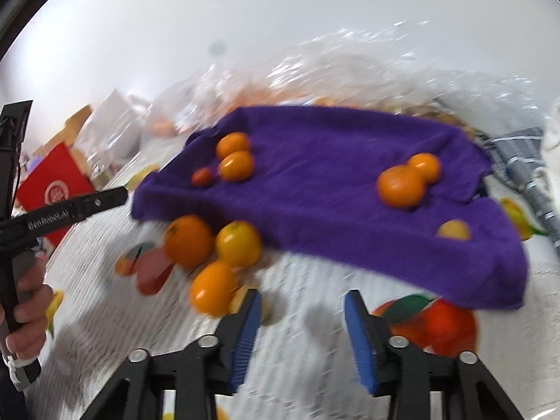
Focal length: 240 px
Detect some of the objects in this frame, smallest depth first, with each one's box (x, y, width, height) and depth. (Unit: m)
1. orange fruit: [189, 261, 50, 56], 0.142 m
2. orange fruit: [215, 221, 47, 46], 0.162 m
3. orange fruit: [163, 215, 51, 53], 0.164 m
4. orange fruit: [377, 165, 48, 43], 0.183 m
5. orange fruit: [407, 153, 34, 31], 0.201 m
6. purple towel: [132, 106, 396, 203], 0.226 m
7. orange fruit: [218, 151, 37, 31], 0.233 m
8. orange fruit: [191, 167, 23, 21], 0.240 m
9. orange fruit: [216, 132, 34, 28], 0.260 m
10. clear plastic bag: [144, 22, 398, 118], 0.284 m

